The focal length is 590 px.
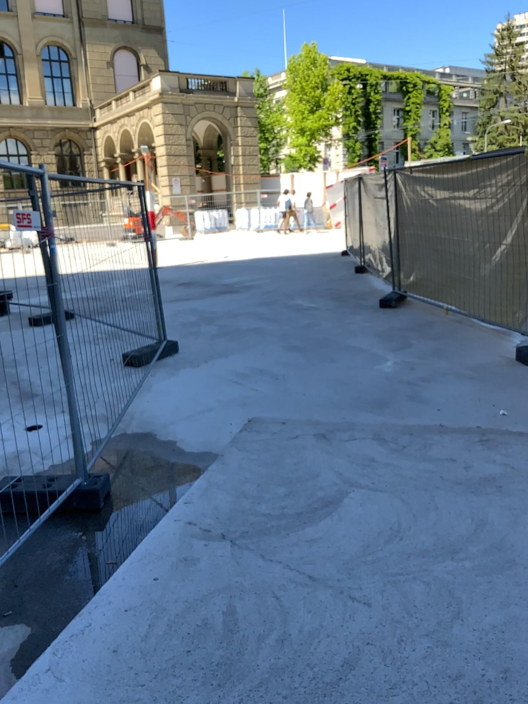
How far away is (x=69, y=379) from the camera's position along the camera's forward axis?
3428 millimetres

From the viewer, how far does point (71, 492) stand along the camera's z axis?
3.55 metres

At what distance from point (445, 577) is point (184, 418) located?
9.05ft

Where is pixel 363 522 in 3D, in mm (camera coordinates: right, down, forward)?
(496, 874, 3000)

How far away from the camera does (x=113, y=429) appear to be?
15.4 ft

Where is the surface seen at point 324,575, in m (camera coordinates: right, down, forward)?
(0.26, 0.97, 2.56)

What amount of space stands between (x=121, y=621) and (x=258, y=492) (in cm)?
125

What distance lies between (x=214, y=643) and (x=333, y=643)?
1.40 feet

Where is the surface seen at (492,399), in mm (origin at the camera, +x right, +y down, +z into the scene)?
(1826, 392, 4762)

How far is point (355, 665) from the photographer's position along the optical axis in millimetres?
2004

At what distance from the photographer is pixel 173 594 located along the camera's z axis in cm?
246

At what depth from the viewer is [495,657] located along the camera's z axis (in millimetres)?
2023

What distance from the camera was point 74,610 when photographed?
2.64 m

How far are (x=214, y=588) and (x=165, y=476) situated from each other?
154 cm

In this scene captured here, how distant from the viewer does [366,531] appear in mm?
2914

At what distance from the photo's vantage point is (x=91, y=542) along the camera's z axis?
3178 mm

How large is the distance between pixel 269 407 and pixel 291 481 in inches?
55.6
